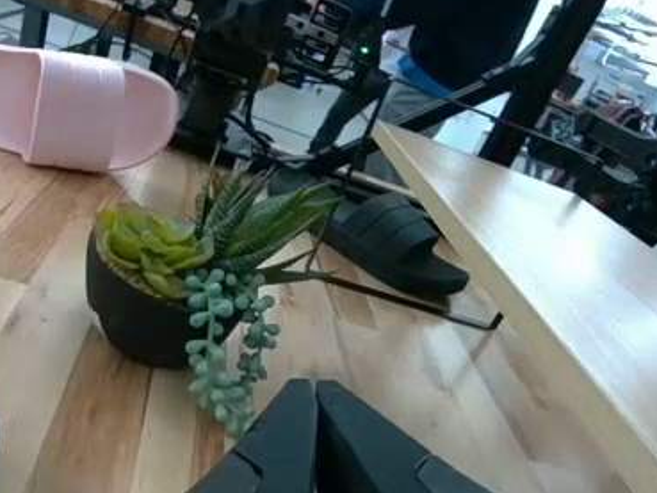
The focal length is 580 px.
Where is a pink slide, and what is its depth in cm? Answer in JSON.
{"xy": [75, 109], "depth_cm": 49.7}
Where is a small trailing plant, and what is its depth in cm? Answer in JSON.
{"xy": [186, 260], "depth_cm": 31.5}
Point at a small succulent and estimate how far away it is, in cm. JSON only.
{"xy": [150, 248], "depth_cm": 30.9}
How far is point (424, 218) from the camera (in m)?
0.581
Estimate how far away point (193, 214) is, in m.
0.555
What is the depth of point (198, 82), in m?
0.692
